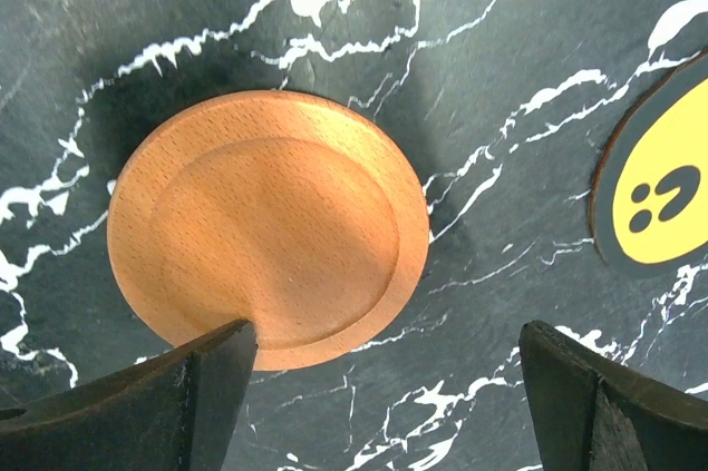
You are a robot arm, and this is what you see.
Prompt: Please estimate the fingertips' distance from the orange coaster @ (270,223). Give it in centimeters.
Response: 4.6

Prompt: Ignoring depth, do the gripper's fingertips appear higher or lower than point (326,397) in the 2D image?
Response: higher

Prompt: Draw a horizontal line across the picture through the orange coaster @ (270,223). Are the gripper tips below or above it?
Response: below

